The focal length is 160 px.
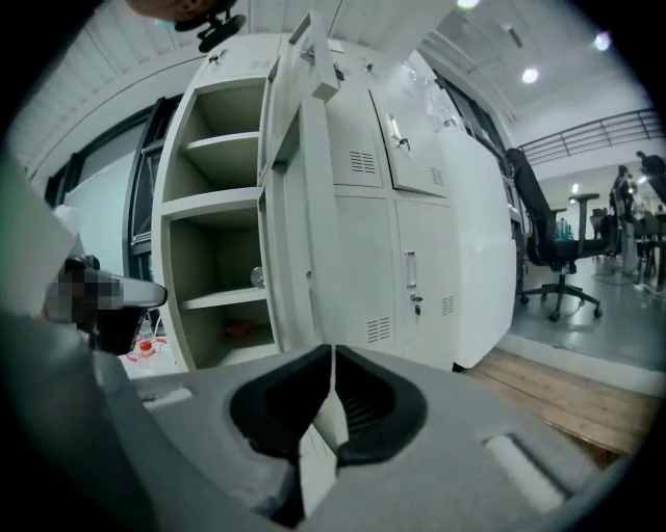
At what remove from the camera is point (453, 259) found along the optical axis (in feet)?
1.53

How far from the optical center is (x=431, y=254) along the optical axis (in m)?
0.43

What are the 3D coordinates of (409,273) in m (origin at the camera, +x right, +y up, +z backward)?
(0.211, -0.022, -0.410)

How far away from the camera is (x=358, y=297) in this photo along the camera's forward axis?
0.37 metres

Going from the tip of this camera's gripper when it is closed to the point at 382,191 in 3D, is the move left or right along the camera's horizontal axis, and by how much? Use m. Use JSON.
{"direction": "right", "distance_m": 0.136}

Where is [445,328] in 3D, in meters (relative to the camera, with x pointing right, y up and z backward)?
(0.405, -0.227, -0.472)

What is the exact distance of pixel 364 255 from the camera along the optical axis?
14.59 inches

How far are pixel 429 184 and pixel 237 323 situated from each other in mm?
926

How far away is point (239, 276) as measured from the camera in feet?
2.15

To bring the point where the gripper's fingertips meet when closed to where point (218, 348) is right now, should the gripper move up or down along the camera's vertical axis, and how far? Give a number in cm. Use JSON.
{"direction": "down", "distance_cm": 25.5}

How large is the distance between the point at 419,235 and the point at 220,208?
0.52 m

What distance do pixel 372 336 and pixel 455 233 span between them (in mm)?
455

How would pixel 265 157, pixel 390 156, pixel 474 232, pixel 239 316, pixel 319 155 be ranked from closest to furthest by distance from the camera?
pixel 319 155 → pixel 265 157 → pixel 390 156 → pixel 474 232 → pixel 239 316

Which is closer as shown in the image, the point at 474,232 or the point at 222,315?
the point at 474,232

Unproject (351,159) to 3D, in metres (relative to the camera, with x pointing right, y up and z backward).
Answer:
(0.045, 0.273, -0.353)

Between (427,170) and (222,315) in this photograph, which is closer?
(427,170)

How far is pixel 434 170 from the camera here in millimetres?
432

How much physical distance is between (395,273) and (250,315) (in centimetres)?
65.8

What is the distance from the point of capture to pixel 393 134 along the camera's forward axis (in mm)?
377

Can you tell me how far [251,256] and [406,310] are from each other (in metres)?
0.66

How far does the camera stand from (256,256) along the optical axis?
673 millimetres

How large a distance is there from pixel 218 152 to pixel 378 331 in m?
0.71

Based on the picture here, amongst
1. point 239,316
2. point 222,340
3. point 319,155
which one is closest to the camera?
point 319,155

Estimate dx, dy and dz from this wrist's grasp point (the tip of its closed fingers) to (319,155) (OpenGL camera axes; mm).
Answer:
(-4, 139, 0)

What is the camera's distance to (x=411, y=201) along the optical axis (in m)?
0.41

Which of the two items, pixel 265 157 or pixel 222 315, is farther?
pixel 222 315

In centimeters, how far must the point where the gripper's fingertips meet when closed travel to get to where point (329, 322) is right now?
1.3
